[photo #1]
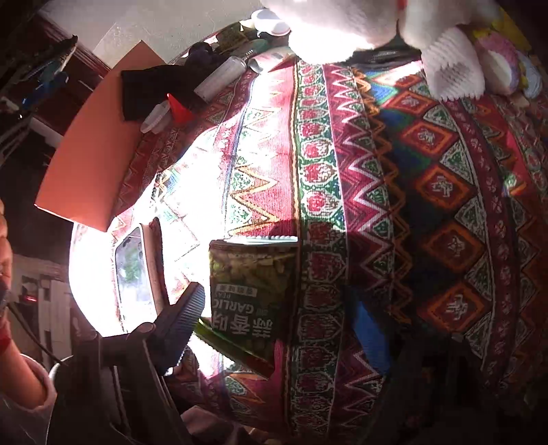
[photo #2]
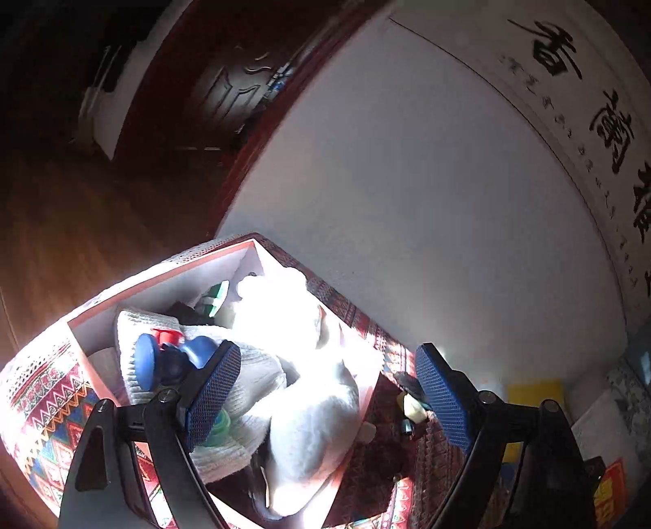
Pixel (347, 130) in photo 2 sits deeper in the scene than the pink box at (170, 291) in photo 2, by 345 millimeters.
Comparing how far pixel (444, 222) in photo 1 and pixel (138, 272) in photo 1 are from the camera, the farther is pixel (138, 272) in photo 1.
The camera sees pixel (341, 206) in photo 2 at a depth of 710 millimeters.
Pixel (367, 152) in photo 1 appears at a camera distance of 131 millimeters.
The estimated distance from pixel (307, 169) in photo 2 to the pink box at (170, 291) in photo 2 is 556 millimeters.
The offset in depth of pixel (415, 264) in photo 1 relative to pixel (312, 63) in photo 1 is -58 millimeters.
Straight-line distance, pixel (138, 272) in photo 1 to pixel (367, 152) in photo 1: 236 millimeters.
